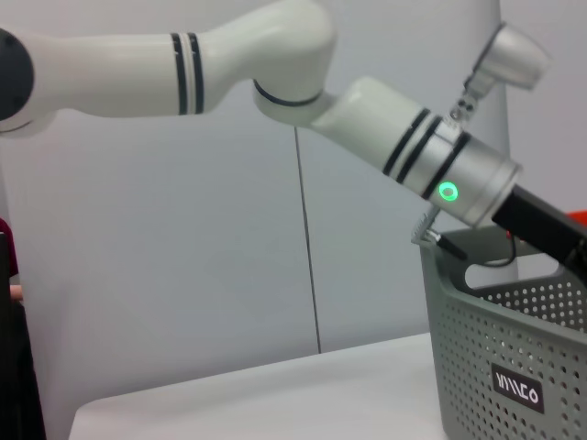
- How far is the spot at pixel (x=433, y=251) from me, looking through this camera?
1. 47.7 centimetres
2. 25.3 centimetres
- 1
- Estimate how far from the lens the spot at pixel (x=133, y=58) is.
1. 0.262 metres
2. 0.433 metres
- 2
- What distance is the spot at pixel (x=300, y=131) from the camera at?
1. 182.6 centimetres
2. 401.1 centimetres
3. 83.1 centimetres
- 3
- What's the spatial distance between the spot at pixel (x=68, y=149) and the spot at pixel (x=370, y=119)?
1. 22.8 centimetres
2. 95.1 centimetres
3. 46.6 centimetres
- 3
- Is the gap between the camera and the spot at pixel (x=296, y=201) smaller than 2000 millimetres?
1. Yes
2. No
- 1
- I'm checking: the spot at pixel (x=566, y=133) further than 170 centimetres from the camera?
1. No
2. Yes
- 1
